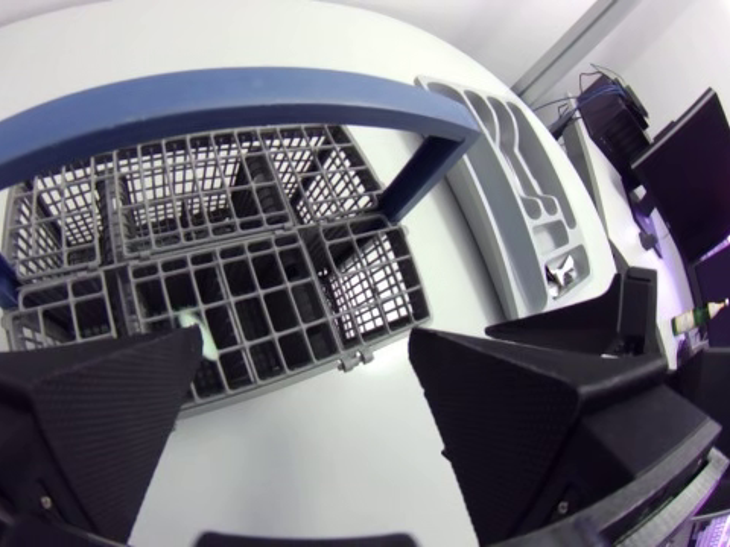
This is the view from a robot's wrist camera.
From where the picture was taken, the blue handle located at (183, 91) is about 61 millimetres away.
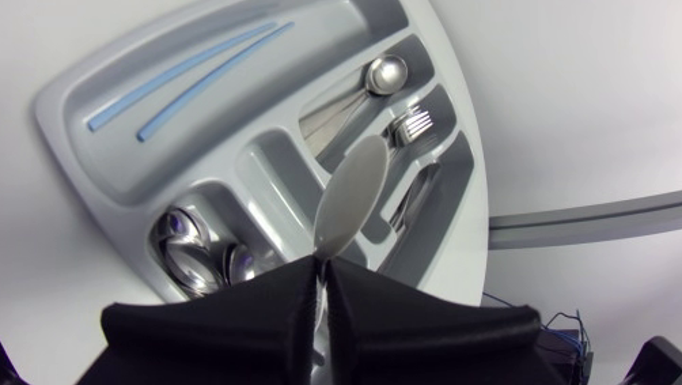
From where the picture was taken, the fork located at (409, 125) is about 349 millimetres away.
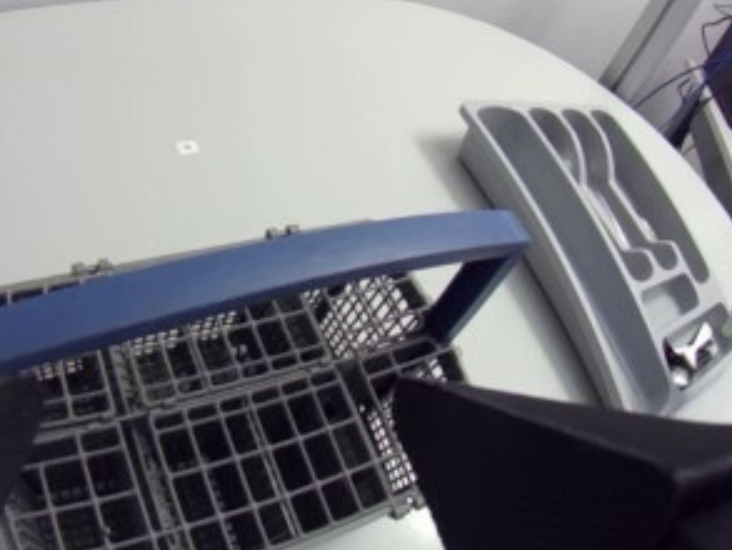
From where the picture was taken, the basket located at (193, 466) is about 215 millimetres away.
